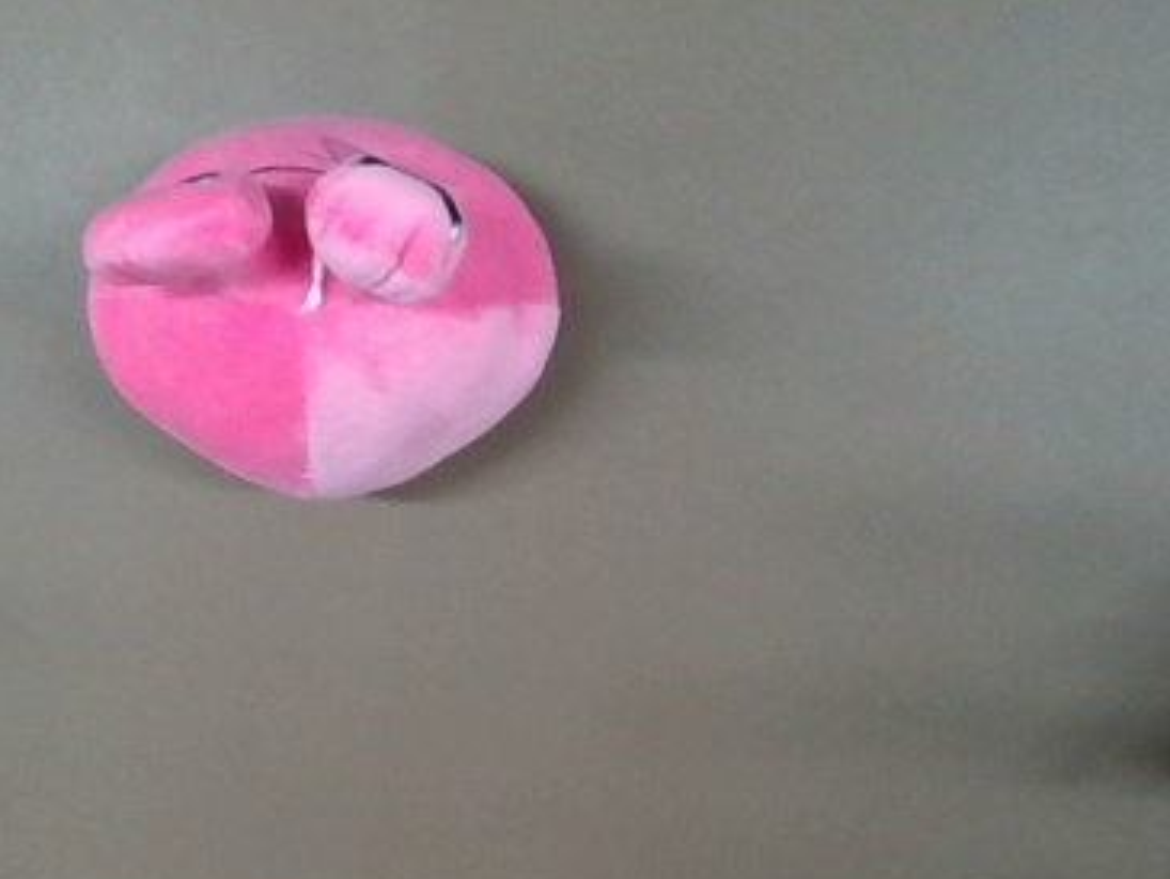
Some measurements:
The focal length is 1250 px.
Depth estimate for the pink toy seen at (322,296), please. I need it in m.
0.423m

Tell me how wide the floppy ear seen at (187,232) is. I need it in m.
0.029m

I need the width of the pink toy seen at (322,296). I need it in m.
0.168m

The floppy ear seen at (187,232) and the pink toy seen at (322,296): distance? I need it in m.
0.056m

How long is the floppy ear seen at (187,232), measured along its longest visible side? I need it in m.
0.060m

